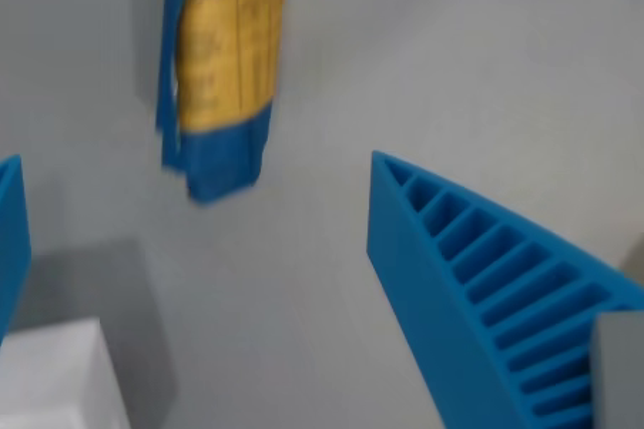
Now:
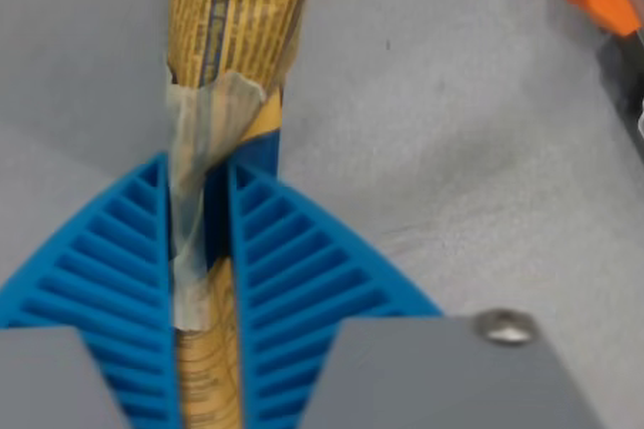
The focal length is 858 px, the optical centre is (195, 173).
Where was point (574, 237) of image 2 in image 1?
out of view
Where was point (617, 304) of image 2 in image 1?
[587, 31]
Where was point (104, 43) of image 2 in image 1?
out of view
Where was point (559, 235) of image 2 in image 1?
out of view
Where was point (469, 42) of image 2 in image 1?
out of view
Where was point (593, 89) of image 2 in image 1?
out of view
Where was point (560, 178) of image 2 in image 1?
out of view
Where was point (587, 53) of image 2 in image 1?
out of view
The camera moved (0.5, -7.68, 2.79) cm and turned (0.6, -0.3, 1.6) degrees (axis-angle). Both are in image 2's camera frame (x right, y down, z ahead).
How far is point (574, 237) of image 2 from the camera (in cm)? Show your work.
Same point in image 1: out of view, so can't triangulate
Depth ≈ 22.2 cm
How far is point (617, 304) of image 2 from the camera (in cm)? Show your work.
Same point in image 1: (587, 31)
Lens distortion: small
Without the rotation = (587, 31) rotated by (-0.6, 0.3, -1.6) degrees = (588, 29)
Shift in y = 29 - 304 = -275 px
Pixels from centre = 29 - 173 = -144 px
Depth = (focal length × move down - pixels from centre × move ahead) / shift = (858 × (-7.68) - (-144) × 2.79) / (-275) = (-6589.44 - (-401.76)) / (-275) = -6187.68 / (-275) = 22.5 cm
